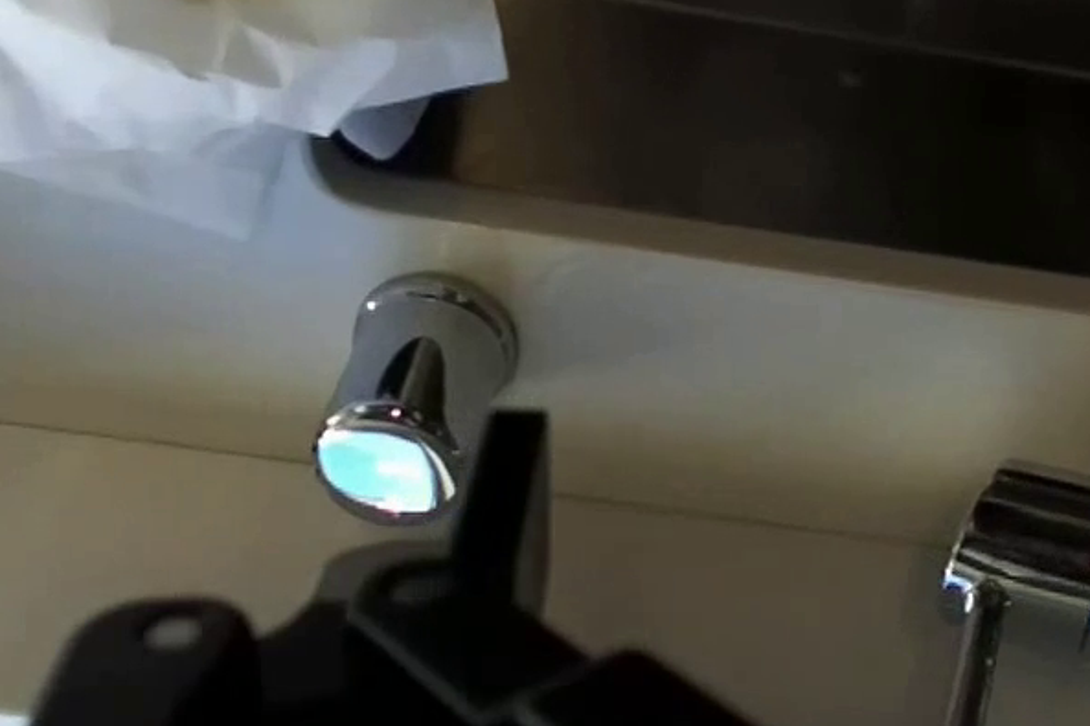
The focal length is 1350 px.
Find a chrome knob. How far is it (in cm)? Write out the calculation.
Position in the image: (434, 348)
Edge pixels: (375, 520), (458, 279)
Size in pixels = sqrt((458 - 375)**2 + (520 - 279)**2) = 255 px
Physical size ~ 7.1 cm
Depth = focal length * physical size / size in pixels = 1350 * 7.1 / 255 = 37.6 cm
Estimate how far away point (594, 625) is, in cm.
39.2
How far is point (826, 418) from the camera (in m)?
0.408
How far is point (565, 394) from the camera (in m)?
0.404
